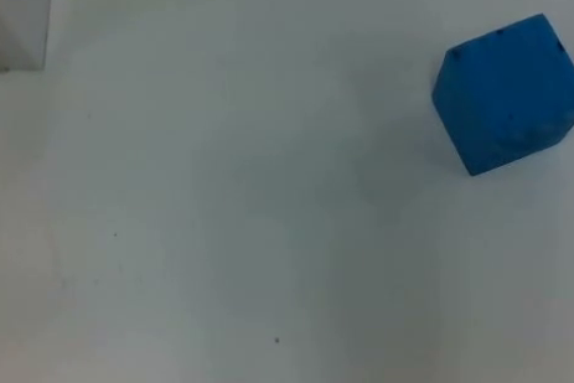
To fit around the small blue cube block near column 511, row 93, the fingers should spread 67 mm.
The camera sees the small blue cube block near column 511, row 93 at a depth of 345 mm.
